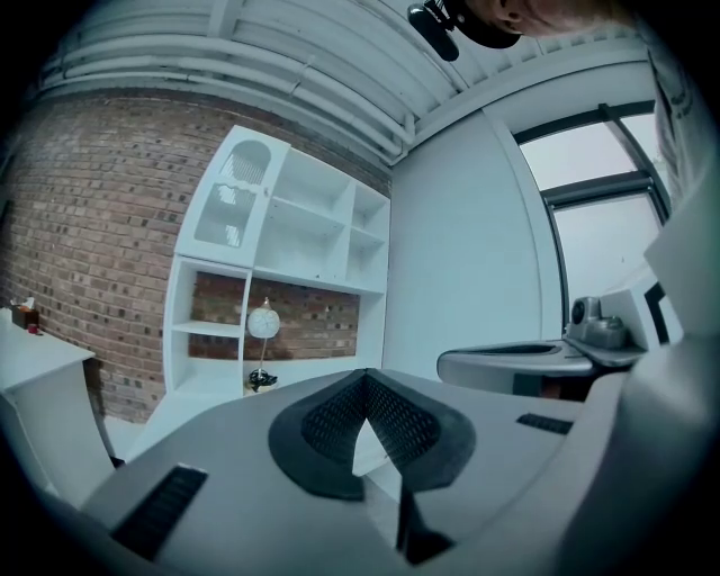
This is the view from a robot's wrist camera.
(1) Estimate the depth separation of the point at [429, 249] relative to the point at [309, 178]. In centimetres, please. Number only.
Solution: 25.4
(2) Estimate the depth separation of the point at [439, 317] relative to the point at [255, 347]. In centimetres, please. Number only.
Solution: 20.8
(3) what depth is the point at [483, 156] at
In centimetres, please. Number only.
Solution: 86.8
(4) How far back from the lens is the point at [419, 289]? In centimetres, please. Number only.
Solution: 117.6
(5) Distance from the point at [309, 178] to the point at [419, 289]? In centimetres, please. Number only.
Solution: 102.4
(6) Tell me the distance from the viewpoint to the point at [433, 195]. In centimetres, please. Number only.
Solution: 117.6
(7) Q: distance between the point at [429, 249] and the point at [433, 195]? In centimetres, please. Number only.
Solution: 44.6
